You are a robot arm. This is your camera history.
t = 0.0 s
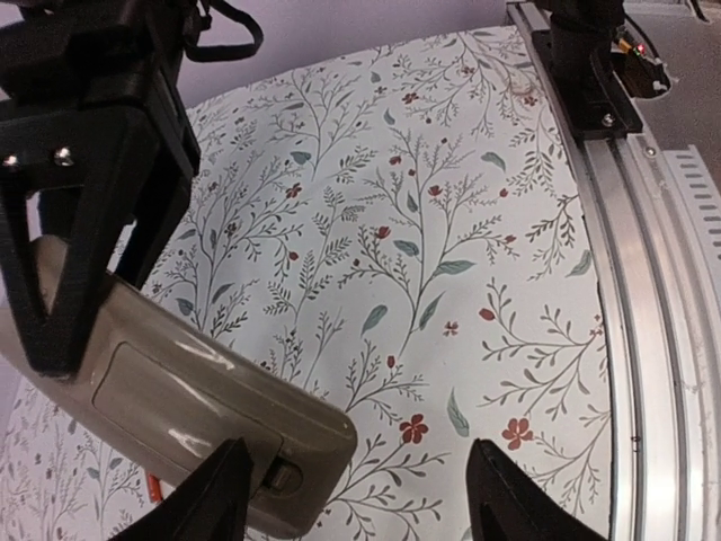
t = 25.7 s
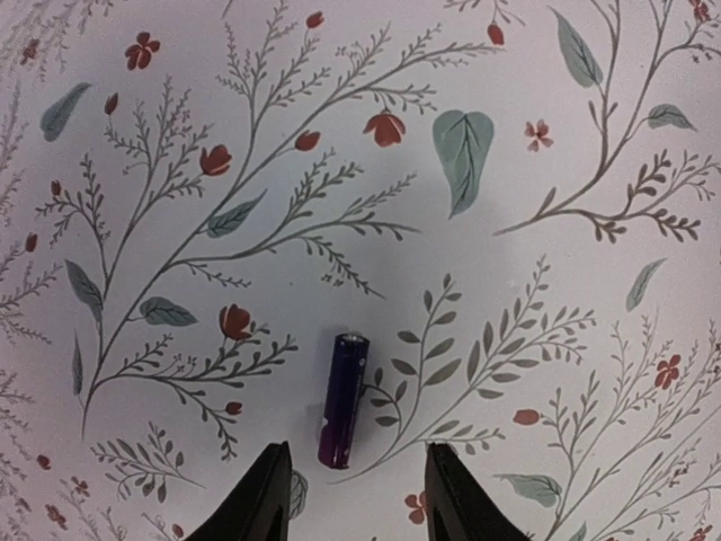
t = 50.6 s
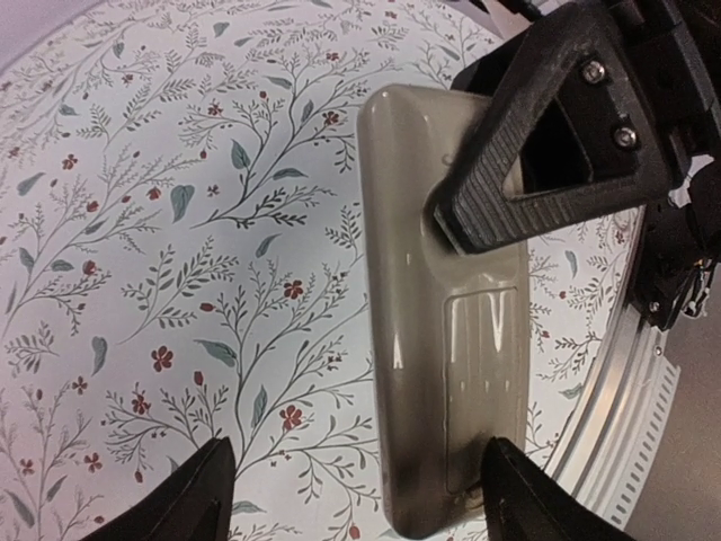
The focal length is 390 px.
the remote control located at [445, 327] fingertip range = 4.3 cm
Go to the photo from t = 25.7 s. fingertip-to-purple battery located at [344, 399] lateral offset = left 0.4 cm
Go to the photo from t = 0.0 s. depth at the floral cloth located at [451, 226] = 28.7 cm
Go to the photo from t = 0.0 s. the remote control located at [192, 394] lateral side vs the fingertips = left
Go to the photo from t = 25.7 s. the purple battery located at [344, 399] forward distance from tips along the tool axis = 2.0 cm
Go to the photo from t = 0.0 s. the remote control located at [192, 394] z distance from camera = 9.5 cm
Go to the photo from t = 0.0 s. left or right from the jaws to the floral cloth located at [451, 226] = right
